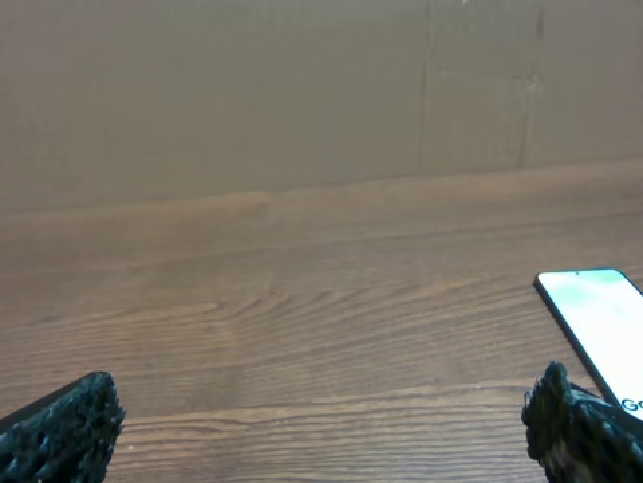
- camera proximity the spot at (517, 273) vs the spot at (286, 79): the spot at (517, 273)
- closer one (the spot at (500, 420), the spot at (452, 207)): the spot at (500, 420)
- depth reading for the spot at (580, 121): 59.7 centimeters
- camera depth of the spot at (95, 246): 52.4 centimeters
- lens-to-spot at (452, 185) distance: 58.5 centimeters
